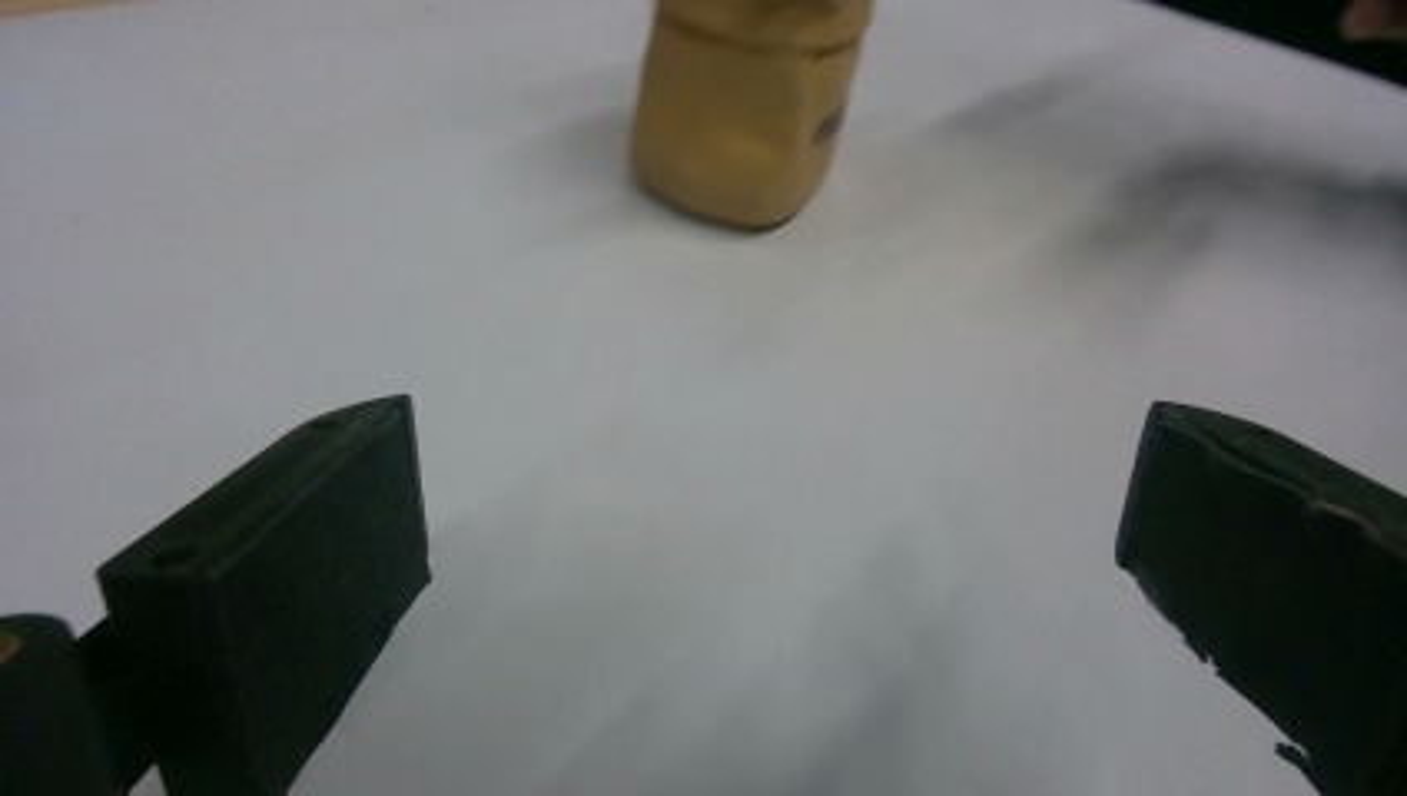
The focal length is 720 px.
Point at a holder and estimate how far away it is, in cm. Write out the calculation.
Pixel: (751, 107)
Edges: (643, 80), (841, 122)
Apparent size = sqrt((841 - 643)**2 + (122 - 80)**2) = 202 px
Actual size ~ 6.6 cm
Distance = focal length * actual size / apparent size = 720 * 6.6 / 202 = 23.5 cm
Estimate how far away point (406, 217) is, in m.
0.229
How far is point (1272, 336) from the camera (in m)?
0.246
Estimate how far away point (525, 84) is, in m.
0.305
